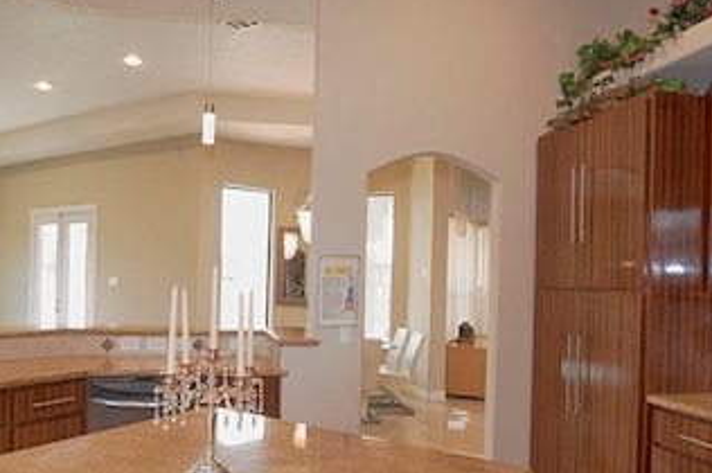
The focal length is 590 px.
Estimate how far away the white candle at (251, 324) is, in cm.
143.9
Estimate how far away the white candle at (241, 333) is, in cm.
142.3
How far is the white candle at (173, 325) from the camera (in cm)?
137.7
